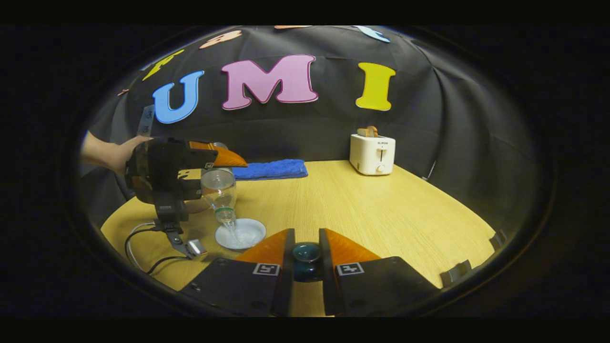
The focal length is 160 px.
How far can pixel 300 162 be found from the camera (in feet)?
2.254

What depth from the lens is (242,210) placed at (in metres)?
0.361

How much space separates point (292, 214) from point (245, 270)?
11.12 inches

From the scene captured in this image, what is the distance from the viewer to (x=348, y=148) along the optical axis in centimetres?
70.6

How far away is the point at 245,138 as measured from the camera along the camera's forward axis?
0.635 metres

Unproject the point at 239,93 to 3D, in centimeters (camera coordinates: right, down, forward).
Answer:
(-28.3, -39.6, 51.8)

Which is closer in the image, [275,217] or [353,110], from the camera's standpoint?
[275,217]

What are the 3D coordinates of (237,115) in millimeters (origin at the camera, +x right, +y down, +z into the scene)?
(-298, -299, 570)

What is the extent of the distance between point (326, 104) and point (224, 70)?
19.92 inches

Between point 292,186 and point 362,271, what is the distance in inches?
17.31

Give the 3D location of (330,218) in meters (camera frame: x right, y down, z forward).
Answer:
(0.054, 0.107, 0.317)

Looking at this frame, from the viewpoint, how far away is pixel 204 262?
0.580 feet

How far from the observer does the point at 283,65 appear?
477 mm

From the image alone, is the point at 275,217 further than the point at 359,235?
Yes

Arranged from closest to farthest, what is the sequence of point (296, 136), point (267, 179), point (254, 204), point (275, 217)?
point (275, 217) → point (254, 204) → point (267, 179) → point (296, 136)

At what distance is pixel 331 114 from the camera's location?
60.7cm

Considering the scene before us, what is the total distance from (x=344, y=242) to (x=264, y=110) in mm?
633

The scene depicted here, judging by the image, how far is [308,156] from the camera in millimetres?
721

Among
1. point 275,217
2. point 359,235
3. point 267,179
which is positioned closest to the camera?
point 359,235

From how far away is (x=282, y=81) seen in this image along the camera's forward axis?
0.513 metres

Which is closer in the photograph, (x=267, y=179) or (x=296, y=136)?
(x=267, y=179)

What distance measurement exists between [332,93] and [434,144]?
0.677 meters

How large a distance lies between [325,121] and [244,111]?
1.174 feet
